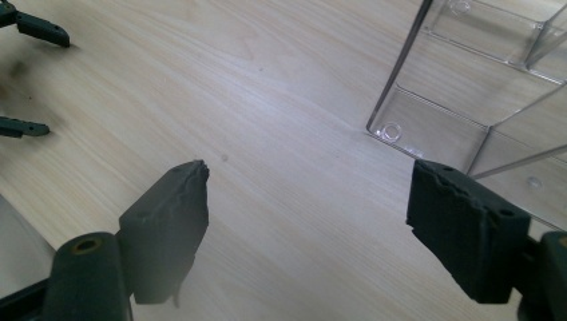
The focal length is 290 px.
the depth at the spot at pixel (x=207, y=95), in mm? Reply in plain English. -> The z-distance from the camera to the spot at pixel (x=207, y=95) is 261 mm.
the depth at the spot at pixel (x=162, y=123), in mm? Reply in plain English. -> The z-distance from the camera to the spot at pixel (x=162, y=123) is 263 mm.
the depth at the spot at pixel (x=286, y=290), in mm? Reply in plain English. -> The z-distance from the camera to the spot at pixel (x=286, y=290) is 215 mm.
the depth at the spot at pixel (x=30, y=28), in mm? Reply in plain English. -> The z-distance from the camera to the spot at pixel (x=30, y=28) is 274 mm.
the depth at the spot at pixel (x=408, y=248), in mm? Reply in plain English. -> The z-distance from the camera to the spot at pixel (x=408, y=248) is 208 mm.
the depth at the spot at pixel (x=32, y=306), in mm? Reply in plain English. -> The z-distance from the camera to the spot at pixel (x=32, y=306) is 59 mm.
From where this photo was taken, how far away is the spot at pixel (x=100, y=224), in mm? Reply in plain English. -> Seen from the camera, the spot at pixel (x=100, y=224) lies at a depth of 252 mm.
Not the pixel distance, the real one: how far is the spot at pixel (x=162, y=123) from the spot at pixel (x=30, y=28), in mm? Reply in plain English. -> Going straight from the spot at pixel (x=162, y=123) to the spot at pixel (x=30, y=28) covers 161 mm.
